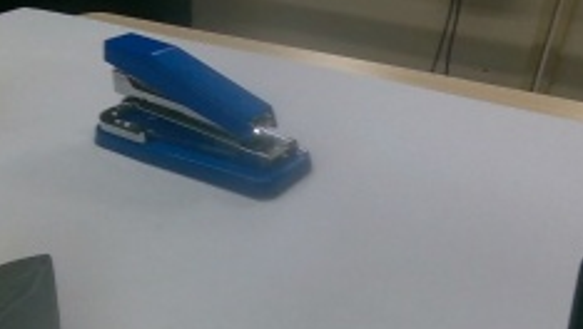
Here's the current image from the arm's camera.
Input: What depth would a depth sensor at the camera report for the stapler near <190, 123>? Reply in plain English.
Output: It's about 30.3 cm away.
Input: Is the stapler near <190, 123> small enough across to fit a 7.9 cm opening? (Y/N)
Output: Y
